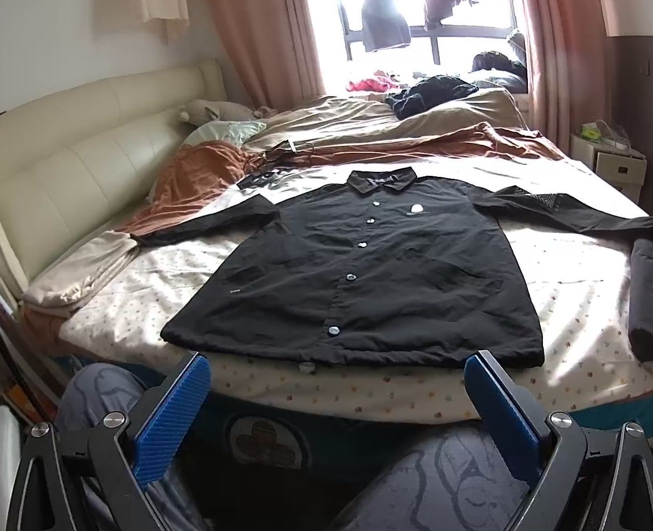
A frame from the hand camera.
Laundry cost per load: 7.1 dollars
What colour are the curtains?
Pink
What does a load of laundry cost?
A load of laundry costs 7.1 dollars.
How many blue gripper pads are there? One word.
Two
The bed at [383, 397] and the black shirt at [362, 271]: which of them is farther from the lens? Format: JSON
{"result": "black shirt"}
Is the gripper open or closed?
The gripper is open.
